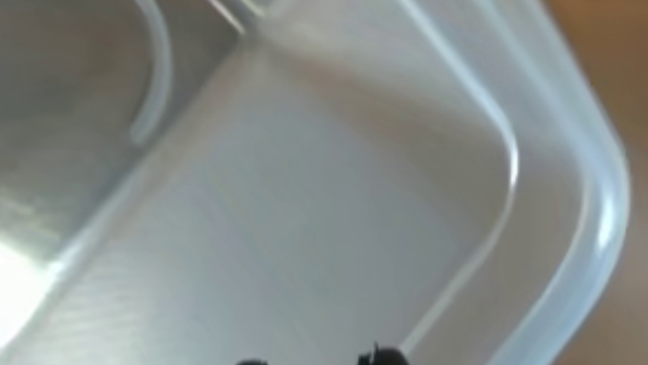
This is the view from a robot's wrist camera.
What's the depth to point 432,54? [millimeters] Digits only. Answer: 196
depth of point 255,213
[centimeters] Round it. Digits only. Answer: 19
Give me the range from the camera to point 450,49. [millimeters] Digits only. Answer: 198
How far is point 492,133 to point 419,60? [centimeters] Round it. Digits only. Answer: 4
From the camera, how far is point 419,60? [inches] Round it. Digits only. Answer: 8
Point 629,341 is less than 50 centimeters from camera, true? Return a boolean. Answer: True
